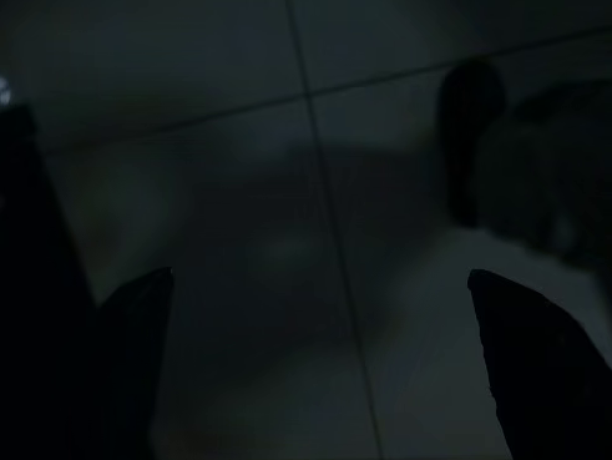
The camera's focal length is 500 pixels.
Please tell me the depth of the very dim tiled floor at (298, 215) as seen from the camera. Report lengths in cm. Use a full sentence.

The distance between the lens and the very dim tiled floor at (298, 215) is 59.4 centimetres.

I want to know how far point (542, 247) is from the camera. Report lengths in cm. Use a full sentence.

Point (542, 247) appears at a camera distance of 26.5 centimetres.

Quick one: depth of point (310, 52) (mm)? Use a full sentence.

The depth of point (310, 52) is 528 millimetres.

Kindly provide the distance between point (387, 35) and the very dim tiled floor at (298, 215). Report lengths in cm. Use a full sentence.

The distance from point (387, 35) to the very dim tiled floor at (298, 215) is 21.9 centimetres.

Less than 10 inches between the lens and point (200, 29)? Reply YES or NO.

NO

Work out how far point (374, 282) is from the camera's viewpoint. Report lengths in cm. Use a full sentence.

From where the picture was taken, point (374, 282) is about 61.4 centimetres away.

